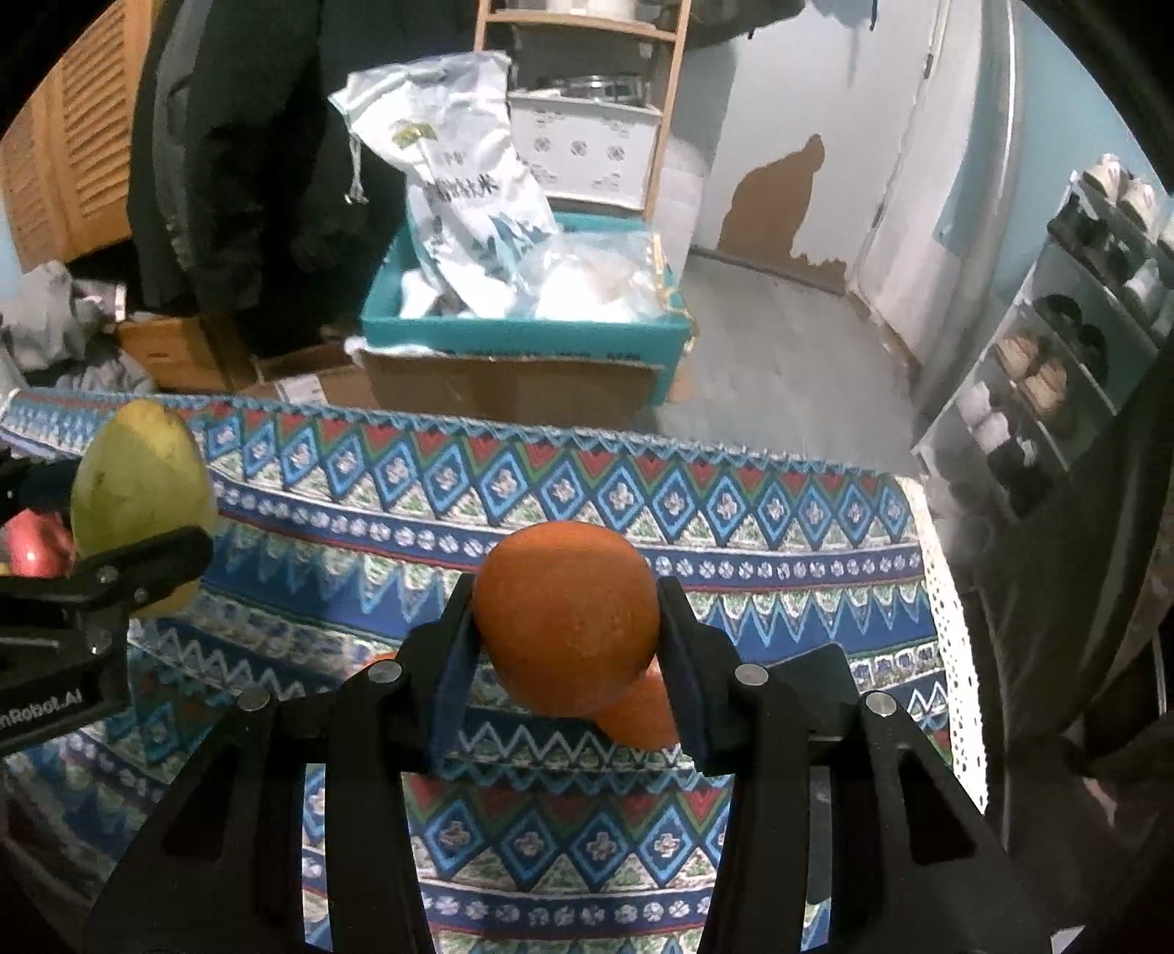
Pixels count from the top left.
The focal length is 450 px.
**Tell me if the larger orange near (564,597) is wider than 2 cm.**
Yes.

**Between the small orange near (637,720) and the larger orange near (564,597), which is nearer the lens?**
The larger orange.

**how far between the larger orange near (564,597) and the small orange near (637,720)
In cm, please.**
12.8 cm.

